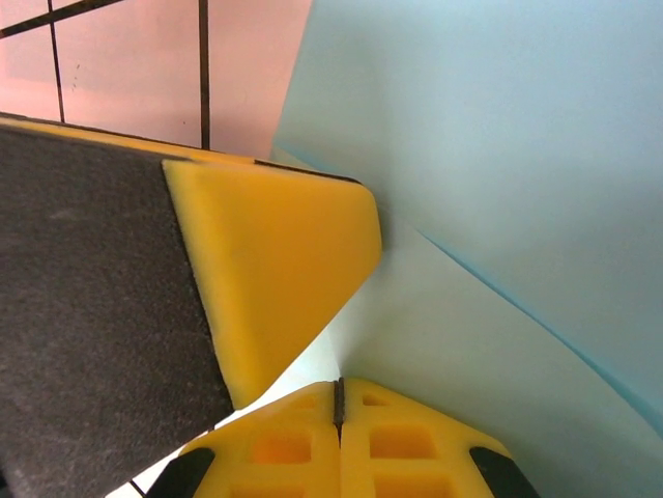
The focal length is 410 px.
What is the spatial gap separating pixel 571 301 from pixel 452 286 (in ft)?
0.06

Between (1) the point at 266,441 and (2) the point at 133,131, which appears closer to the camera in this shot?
(1) the point at 266,441

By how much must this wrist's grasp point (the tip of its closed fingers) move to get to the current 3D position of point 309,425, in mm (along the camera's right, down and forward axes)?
(-6, -5, -23)

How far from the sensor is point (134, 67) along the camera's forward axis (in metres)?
0.13

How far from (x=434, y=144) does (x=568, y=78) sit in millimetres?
22

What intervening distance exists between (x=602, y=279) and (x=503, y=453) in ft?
0.10

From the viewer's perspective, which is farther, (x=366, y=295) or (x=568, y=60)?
(x=366, y=295)

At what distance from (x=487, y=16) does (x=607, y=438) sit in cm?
6.8

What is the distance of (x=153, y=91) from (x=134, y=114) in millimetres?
14

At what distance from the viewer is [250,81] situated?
98 mm

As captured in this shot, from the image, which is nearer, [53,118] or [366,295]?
[366,295]

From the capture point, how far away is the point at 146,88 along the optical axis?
126mm

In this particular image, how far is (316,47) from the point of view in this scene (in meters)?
0.08

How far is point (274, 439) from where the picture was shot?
0.07 meters

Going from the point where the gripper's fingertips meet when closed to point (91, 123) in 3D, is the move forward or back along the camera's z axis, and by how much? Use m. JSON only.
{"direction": "forward", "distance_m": 0.061}

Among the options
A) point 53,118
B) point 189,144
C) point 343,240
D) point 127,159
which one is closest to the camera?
point 127,159

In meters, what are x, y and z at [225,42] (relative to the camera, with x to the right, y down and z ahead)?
(-0.026, -0.052, 0.101)

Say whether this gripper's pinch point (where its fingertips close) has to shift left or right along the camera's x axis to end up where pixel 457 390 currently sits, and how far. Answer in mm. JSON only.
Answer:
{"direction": "right", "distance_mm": 22}

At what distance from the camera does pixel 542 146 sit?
6.1 cm

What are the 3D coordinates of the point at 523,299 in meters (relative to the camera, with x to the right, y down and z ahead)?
(0.032, 0.008, 0.067)

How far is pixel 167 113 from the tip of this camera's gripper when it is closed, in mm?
96

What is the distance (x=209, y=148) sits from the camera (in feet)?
0.37

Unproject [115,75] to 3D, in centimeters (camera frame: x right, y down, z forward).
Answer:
(-7.3, -6.0, 13.7)

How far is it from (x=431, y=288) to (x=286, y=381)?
5.1cm

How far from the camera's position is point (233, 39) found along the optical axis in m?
0.10

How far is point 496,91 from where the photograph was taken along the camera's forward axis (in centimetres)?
6.4

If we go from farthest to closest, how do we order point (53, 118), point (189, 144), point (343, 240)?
point (53, 118), point (189, 144), point (343, 240)
